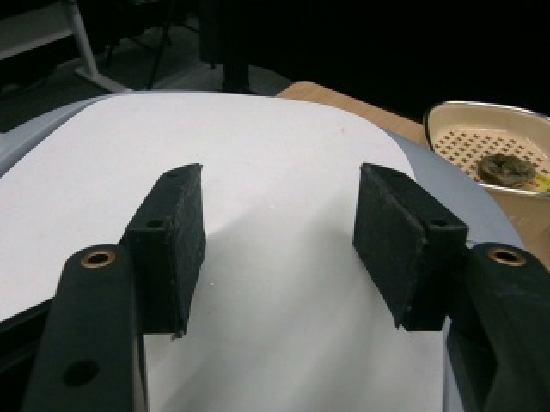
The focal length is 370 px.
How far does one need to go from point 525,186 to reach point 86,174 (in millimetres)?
369

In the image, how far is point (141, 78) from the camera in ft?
6.447

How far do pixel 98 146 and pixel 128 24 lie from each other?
7.812ft

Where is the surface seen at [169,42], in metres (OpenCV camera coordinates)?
(-0.654, -1.014, 2.253)

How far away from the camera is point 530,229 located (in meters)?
0.352

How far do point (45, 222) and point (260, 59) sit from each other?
1.647 meters

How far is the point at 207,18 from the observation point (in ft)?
5.057

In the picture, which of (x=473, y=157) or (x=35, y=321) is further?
(x=473, y=157)

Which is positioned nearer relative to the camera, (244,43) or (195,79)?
(244,43)

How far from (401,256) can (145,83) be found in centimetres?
208.5

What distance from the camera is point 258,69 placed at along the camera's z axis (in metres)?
1.799

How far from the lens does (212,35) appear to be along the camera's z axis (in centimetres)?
157.3

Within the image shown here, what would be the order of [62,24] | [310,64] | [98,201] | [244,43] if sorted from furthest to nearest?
[62,24] > [244,43] > [310,64] > [98,201]

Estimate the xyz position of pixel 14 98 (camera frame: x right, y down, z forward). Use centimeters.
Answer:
(-131.7, -54.4, 179.5)

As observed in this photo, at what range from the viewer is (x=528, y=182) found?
13.99 inches

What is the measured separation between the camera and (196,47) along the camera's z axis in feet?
7.287

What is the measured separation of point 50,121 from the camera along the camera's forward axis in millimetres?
155

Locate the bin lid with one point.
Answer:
(262, 163)
